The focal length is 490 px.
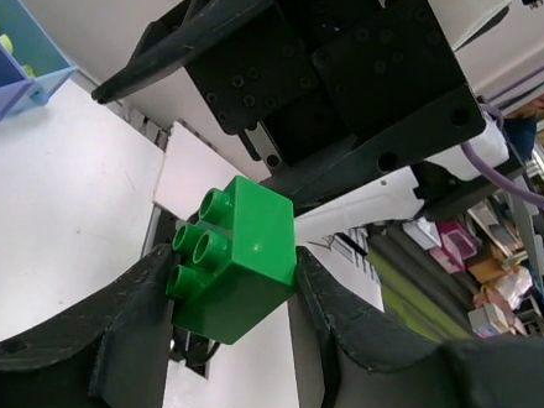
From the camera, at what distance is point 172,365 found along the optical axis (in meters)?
0.548

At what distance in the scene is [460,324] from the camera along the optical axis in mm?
4254

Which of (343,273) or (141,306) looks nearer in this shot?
(141,306)

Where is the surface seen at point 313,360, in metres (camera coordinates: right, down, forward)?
(0.007, 0.028, 0.088)

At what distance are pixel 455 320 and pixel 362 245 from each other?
3408 mm

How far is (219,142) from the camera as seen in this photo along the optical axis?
831 mm

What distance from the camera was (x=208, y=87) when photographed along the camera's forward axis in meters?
0.219

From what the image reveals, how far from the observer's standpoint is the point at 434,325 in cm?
371.9

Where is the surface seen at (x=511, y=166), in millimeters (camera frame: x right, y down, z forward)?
(238, -38, 492)

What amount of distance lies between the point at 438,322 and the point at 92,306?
4077 millimetres

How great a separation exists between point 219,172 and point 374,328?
2.455ft

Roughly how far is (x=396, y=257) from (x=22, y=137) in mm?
3553

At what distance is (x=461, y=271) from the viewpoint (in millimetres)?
4740

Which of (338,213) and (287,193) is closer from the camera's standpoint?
(287,193)

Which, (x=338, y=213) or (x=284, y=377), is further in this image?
(x=284, y=377)

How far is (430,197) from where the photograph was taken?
531 millimetres

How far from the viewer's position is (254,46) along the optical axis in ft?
0.680

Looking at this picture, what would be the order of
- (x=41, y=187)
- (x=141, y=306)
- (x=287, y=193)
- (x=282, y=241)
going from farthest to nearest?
(x=41, y=187) → (x=287, y=193) → (x=282, y=241) → (x=141, y=306)

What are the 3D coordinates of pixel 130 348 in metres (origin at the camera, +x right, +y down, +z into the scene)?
(-0.027, 0.027, 0.090)

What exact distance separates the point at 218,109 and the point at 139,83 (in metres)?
0.064

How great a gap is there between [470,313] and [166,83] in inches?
178.04

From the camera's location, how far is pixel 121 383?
8.5cm

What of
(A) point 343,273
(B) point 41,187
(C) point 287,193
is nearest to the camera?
(C) point 287,193
